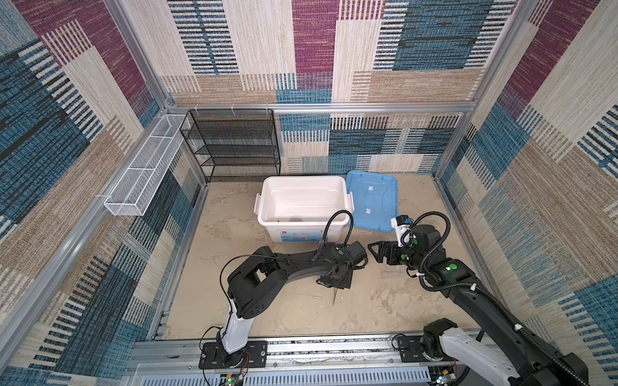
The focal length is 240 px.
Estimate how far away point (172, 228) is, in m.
0.98
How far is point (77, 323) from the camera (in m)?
0.58
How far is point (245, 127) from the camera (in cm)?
105.9
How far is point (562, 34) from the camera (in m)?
0.65
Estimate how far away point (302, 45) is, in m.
0.81
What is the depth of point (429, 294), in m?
0.86
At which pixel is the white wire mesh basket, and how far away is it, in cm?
(133, 195), 71.5 cm
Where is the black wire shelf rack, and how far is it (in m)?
(226, 143), 1.122 m
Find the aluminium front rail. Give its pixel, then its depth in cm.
(374, 353), 75.6 cm
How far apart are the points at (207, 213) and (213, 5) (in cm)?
75.9
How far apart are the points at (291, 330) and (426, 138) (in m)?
0.99
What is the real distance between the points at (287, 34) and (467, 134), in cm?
83.2
